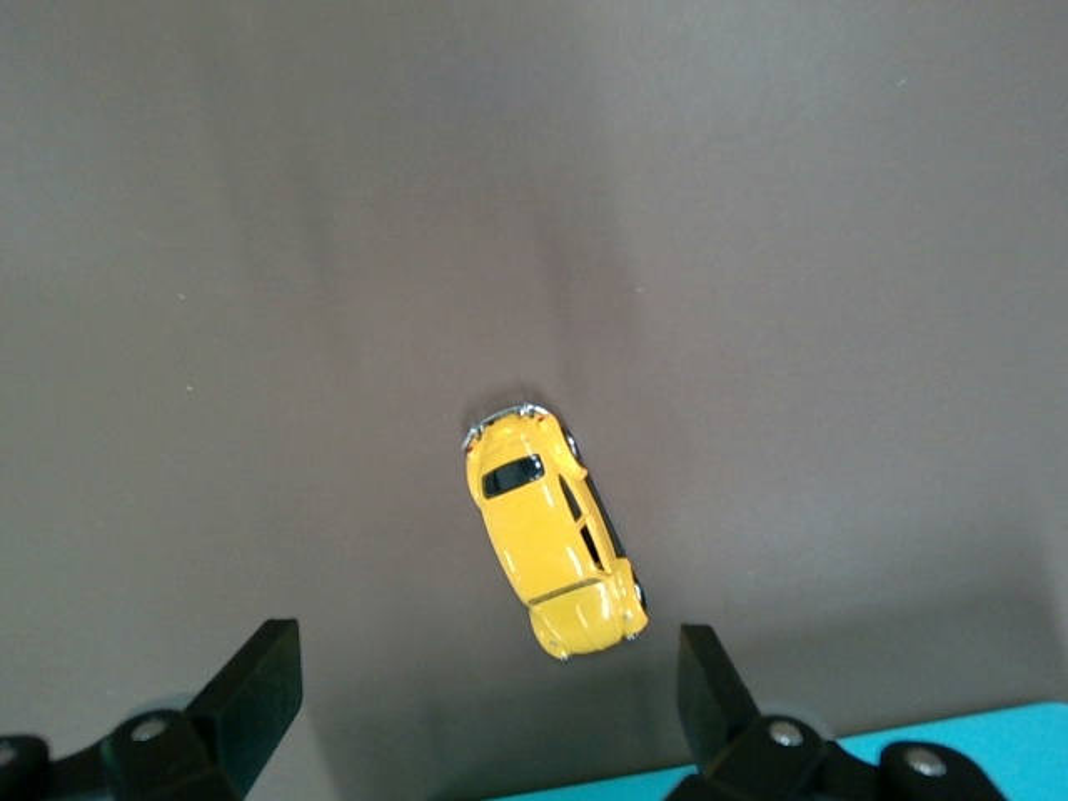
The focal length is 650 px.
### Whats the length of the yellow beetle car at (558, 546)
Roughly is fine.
~11 cm

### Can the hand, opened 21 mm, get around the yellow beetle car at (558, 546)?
no

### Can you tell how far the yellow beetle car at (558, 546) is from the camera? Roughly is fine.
~25 cm

